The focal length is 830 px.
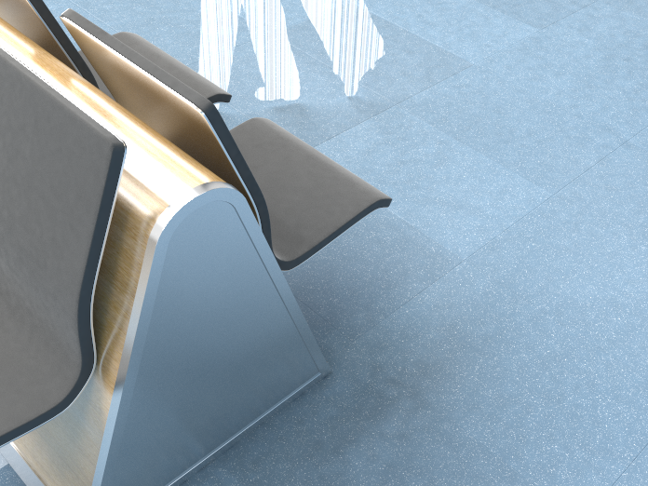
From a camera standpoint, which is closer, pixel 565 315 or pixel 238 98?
pixel 565 315

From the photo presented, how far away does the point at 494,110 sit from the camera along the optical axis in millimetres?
3171

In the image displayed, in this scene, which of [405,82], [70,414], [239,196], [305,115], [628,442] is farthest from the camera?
[405,82]

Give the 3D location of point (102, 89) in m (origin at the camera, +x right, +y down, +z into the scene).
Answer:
(-0.65, -0.45, 2.45)

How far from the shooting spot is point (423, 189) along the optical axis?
2.78m

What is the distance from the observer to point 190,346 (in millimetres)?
1692

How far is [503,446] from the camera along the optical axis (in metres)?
2.03

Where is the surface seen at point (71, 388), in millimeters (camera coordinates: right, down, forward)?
(-485, 280, 1627)

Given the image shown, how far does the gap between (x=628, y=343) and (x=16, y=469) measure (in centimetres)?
161

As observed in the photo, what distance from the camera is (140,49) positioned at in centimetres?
259

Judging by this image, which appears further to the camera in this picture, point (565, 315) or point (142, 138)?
point (565, 315)

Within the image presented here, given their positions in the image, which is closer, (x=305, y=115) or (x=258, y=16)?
(x=258, y=16)

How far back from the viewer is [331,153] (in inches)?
115

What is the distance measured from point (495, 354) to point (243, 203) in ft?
3.28

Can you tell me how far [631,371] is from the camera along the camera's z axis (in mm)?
2216

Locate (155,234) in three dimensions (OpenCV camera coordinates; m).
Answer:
(-0.29, -0.02, 1.45)

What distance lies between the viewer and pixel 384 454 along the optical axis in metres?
2.00

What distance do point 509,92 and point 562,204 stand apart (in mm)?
712

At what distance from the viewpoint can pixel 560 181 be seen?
2.85 m

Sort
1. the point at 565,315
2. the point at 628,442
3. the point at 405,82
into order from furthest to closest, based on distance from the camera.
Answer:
the point at 405,82 → the point at 565,315 → the point at 628,442

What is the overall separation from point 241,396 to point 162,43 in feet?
6.53

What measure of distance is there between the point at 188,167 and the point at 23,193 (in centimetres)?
32

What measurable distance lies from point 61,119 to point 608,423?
1.50 metres
